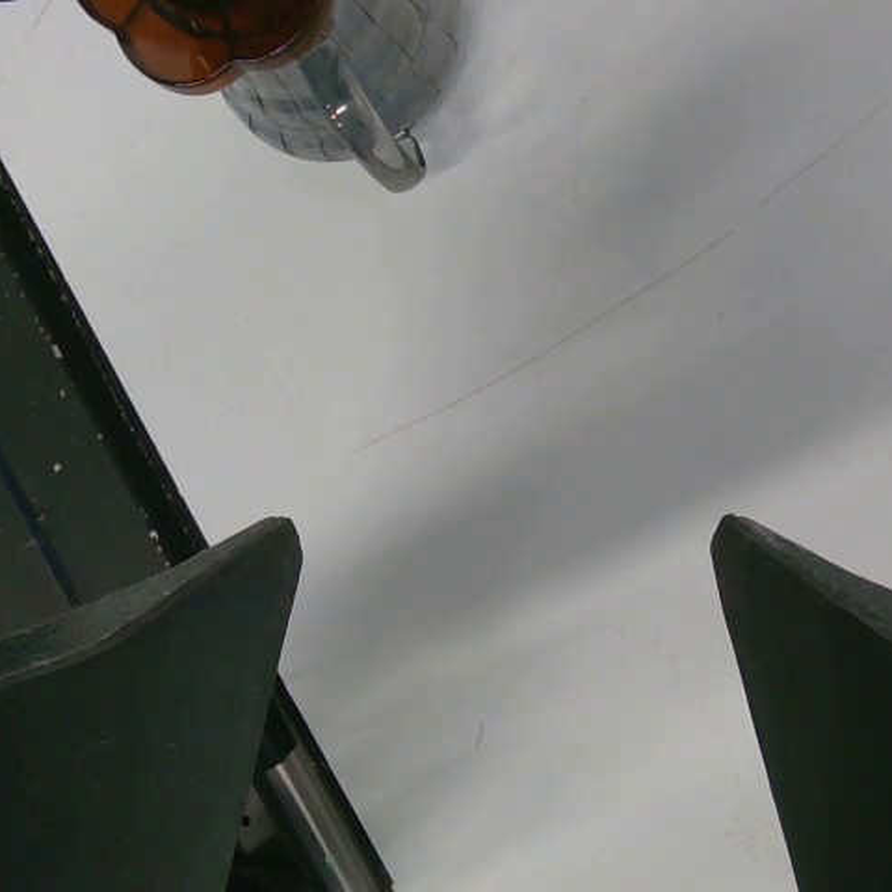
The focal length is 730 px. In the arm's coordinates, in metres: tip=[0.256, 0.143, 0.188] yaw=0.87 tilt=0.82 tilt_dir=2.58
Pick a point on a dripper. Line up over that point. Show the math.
Dripper: pixel (196, 38)
Where the gripper would land: (567, 457)
Error right in the picture ~ -0.094 m
Error up in the picture ~ 0.129 m
Picture right, in the arm's axes = (cos(yaw), sin(yaw)) = (cos(0.87), sin(0.87)) = (0.645, 0.764)
Picture up, in the arm's axes = (-sin(yaw), cos(yaw)) = (-0.764, 0.645)
Move = error right * picture right + error up * picture up = -0.094 * (0.645, 0.764) + 0.129 * (-0.764, 0.645) = (-0.159, 0.011) m
New position = tip + move = (0.256, 0.143) + (-0.159, 0.011) = (0.097, 0.154) m
Distance to move = sqrt((-0.159)**2 + 0.011**2) = 0.159 m
Lined up already (within 0.02 m)? 0.159 >= 0.02, so no
